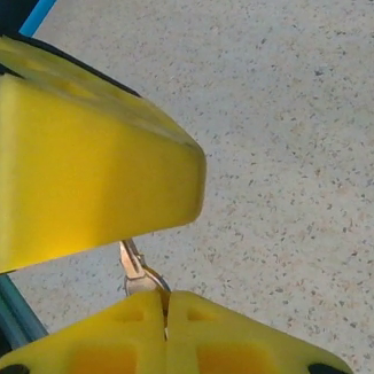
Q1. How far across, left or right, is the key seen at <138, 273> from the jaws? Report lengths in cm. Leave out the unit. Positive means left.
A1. 0.6

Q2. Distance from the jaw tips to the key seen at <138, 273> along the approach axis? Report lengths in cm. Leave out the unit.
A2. 0.6

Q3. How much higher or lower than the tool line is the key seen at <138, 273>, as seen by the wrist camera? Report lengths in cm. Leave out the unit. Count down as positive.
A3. -0.6

